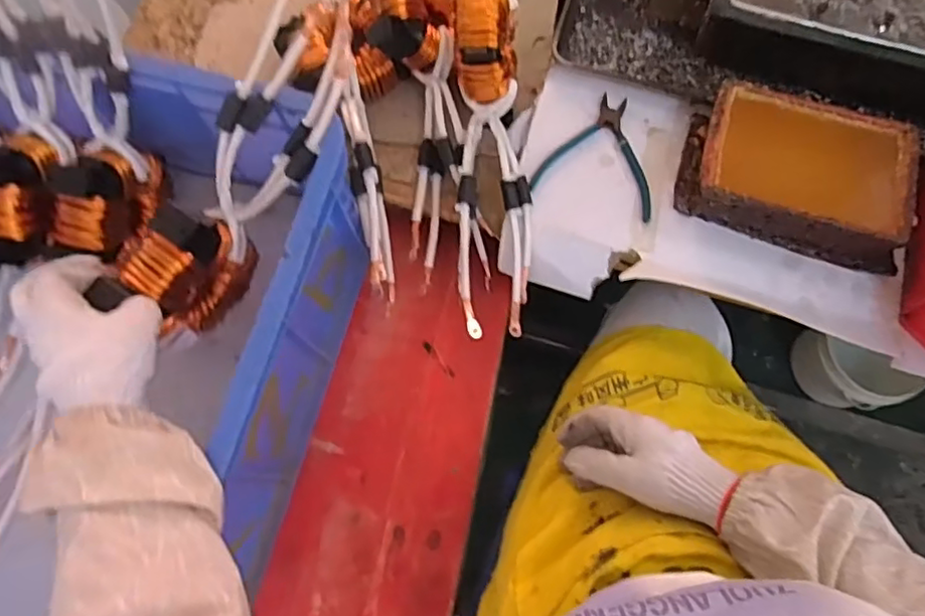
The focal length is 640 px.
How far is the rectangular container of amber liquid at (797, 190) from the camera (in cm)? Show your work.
Edge pixels: (684, 147), (915, 207)
Physical span ≈ 24.0 cm
Apparent span = √((915 − 684)² + (207 − 147)²) = 239 px
Distance from the camera = focal length × physical span ÷ apparent span = 640 × 24.0 ÷ 239 = 64.3 cm
